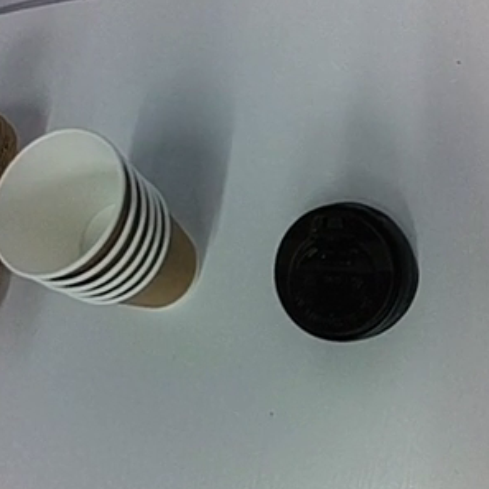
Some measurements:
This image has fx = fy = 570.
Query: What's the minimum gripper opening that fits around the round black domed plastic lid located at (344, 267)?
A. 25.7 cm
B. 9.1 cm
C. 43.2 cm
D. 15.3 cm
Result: B. 9.1 cm
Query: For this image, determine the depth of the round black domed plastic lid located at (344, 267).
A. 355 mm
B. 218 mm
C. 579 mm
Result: A. 355 mm
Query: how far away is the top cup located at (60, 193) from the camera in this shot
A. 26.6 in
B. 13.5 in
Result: B. 13.5 in
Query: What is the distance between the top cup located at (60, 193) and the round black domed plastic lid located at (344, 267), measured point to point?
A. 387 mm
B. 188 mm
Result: B. 188 mm
